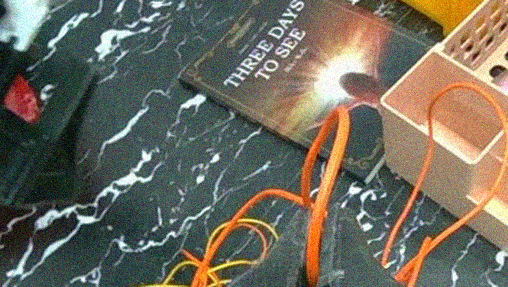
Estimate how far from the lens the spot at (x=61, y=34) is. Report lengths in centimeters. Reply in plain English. That's 67.3 cm.
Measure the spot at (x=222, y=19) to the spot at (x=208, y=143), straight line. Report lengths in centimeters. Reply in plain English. That's roughly 14.7 cm.
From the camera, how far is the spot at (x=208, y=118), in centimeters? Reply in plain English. Around 57.7 cm.
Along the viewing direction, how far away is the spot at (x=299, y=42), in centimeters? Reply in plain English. Around 58.7 cm.
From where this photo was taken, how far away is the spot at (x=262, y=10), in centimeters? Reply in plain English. It's about 61.8 cm away.
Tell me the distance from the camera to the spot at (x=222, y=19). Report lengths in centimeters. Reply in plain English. The depth is 64.1 cm.
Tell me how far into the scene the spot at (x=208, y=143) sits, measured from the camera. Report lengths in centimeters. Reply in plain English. Close to 56.2 cm.
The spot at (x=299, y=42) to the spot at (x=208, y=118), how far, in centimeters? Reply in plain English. Somewhere around 11.0 cm.
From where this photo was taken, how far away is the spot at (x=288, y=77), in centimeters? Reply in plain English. Close to 57.0 cm.
